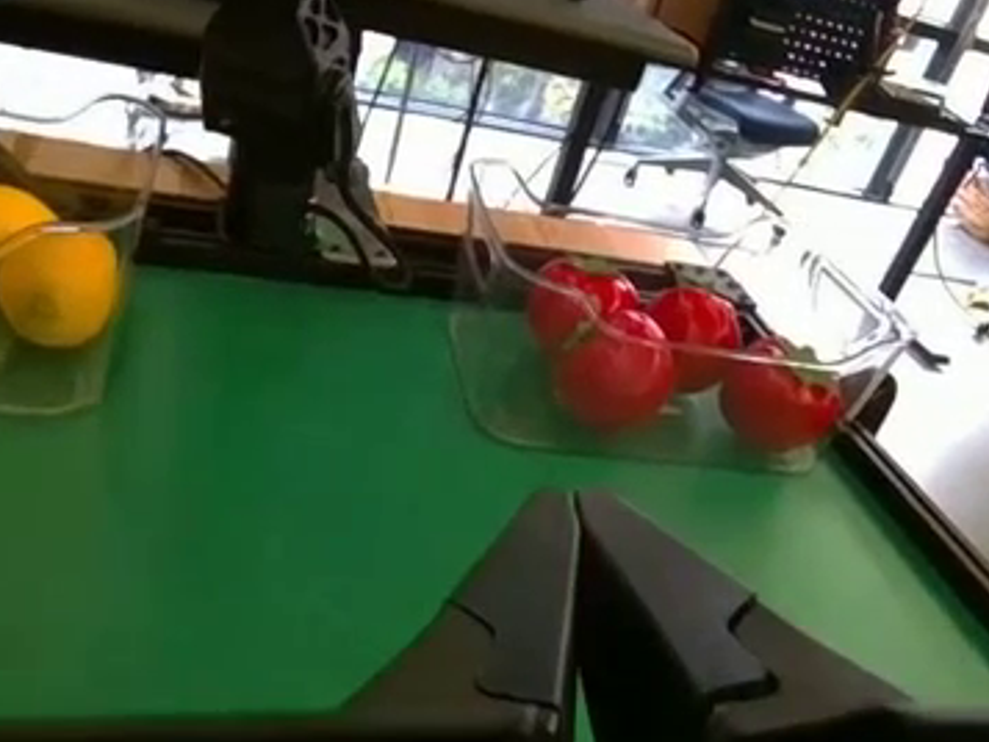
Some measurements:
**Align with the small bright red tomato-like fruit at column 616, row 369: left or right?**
right

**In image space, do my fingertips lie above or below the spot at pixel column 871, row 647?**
above

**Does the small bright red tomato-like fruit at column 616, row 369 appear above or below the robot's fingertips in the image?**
above

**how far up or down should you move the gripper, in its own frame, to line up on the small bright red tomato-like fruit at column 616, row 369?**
4.7 inches down

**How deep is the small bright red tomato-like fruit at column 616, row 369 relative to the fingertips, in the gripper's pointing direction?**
14.5 inches

